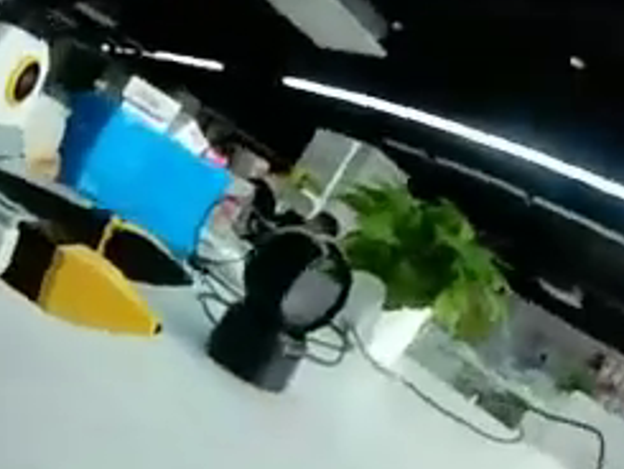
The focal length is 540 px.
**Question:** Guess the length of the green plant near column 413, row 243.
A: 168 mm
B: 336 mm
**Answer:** B: 336 mm

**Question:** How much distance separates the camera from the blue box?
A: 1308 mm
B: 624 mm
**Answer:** B: 624 mm

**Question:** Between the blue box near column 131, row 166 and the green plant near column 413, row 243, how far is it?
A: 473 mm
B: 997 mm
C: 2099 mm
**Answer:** A: 473 mm

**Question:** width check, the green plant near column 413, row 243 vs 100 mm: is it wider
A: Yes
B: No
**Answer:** A: Yes

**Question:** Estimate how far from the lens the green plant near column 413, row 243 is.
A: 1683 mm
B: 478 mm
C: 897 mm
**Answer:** C: 897 mm

